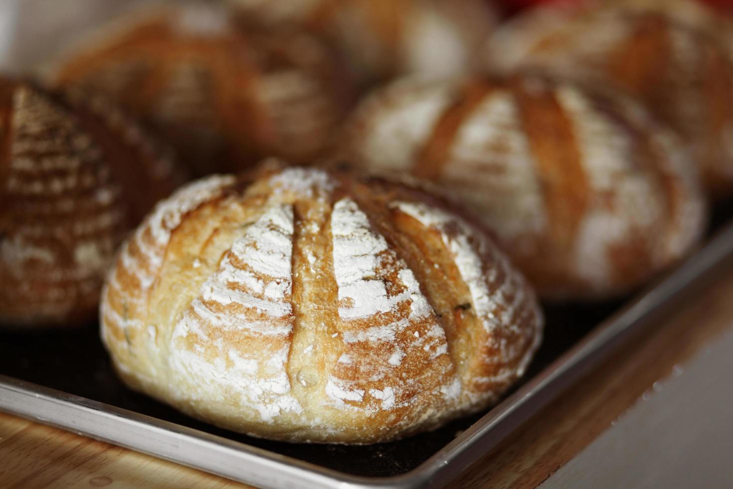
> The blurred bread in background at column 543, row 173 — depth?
About 64.9 cm.
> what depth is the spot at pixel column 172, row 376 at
Somewhere near 49.8 cm.
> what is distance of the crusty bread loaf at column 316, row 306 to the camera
48.7 cm.
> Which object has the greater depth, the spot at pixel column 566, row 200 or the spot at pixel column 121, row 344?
The spot at pixel column 566, row 200 is farther.
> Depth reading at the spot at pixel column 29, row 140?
That's 59.1 cm.
